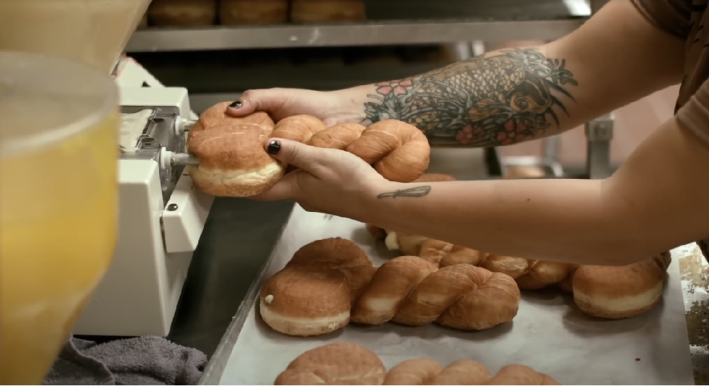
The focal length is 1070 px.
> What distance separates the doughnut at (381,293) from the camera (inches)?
The doughnut at (381,293) lies at roughly 38.3 in from the camera.
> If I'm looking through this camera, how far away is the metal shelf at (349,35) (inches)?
The camera sees the metal shelf at (349,35) at a depth of 51.2 in.
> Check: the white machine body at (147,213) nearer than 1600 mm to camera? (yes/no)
yes
